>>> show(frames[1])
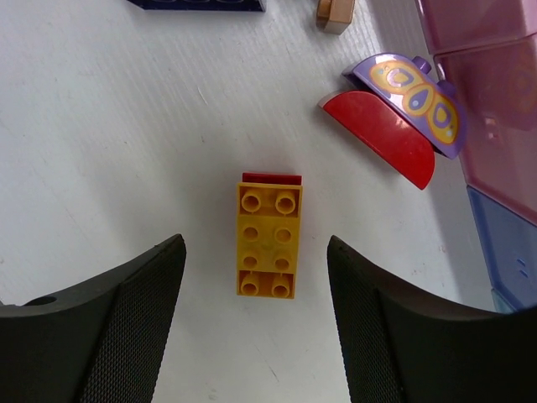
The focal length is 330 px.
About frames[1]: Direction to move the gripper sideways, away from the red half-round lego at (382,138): left.
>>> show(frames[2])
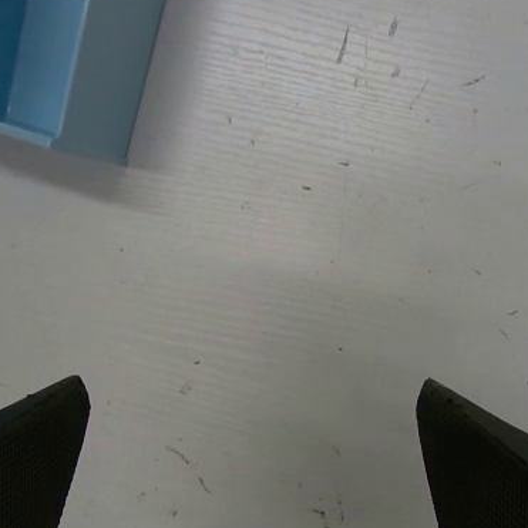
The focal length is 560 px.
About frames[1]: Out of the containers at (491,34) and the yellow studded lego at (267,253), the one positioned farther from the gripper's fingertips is the containers.
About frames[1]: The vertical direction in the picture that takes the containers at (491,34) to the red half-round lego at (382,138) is down.
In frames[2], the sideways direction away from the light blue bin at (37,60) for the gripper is right.
